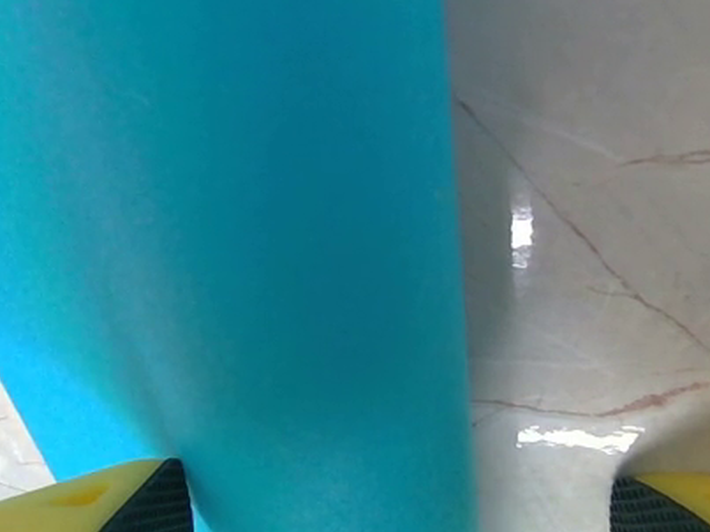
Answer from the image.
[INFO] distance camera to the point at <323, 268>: 7.8 centimeters
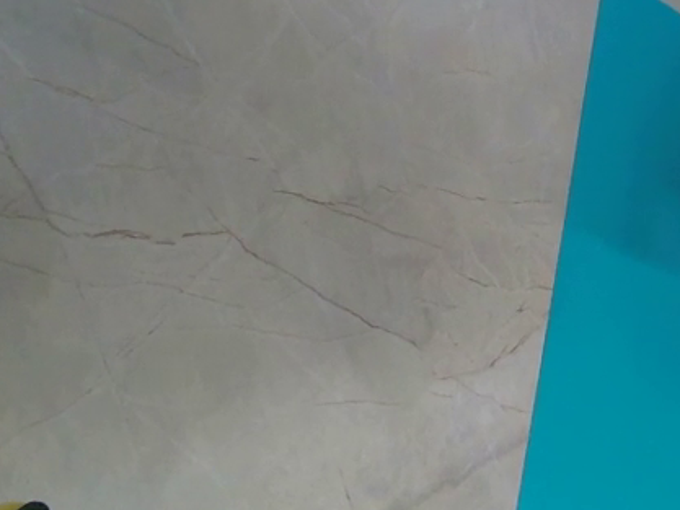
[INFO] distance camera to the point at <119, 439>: 13.3 centimeters
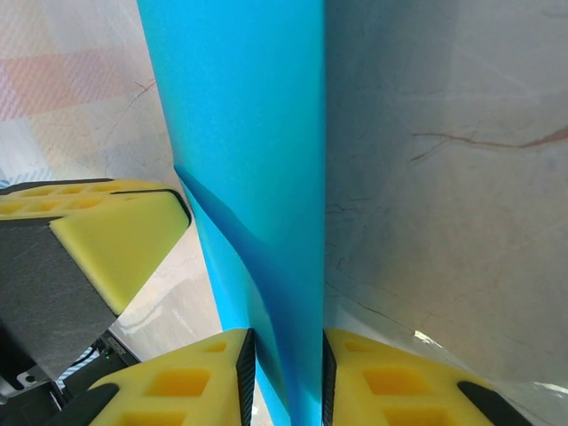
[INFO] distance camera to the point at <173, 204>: 12.2 centimeters
